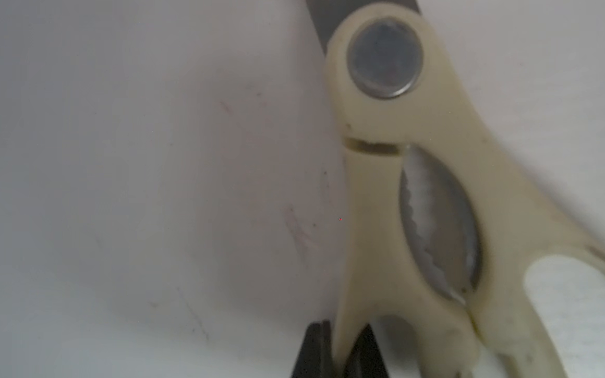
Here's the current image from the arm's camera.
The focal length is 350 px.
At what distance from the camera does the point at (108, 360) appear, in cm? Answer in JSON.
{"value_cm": 13.4}

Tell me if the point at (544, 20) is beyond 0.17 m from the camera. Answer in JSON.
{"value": false}

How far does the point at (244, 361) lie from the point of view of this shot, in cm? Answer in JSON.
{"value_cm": 11.7}

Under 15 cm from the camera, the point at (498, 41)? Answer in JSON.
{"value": true}

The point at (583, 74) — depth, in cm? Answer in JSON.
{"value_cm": 6.9}

